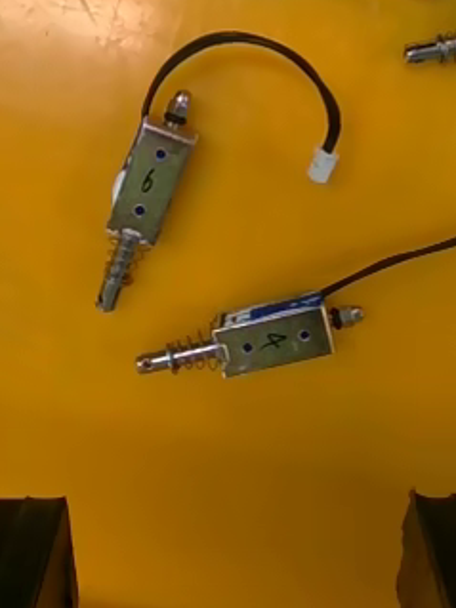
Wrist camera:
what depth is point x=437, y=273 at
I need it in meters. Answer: 0.207 m
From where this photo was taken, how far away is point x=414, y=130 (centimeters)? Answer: 19.6 cm
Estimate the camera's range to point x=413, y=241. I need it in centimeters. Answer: 20.4 cm
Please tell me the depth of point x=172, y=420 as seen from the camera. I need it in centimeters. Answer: 21.9 cm
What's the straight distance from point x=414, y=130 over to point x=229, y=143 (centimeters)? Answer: 5.0 cm
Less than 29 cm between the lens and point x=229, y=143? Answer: yes
